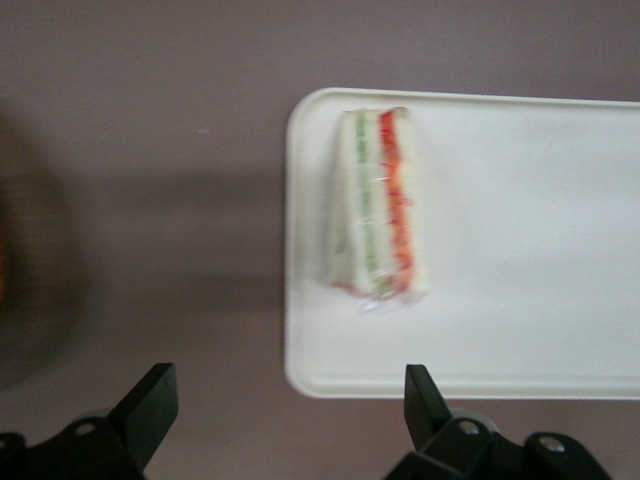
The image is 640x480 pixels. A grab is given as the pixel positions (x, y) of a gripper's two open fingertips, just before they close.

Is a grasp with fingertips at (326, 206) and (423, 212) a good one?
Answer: Yes

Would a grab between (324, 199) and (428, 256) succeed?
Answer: Yes

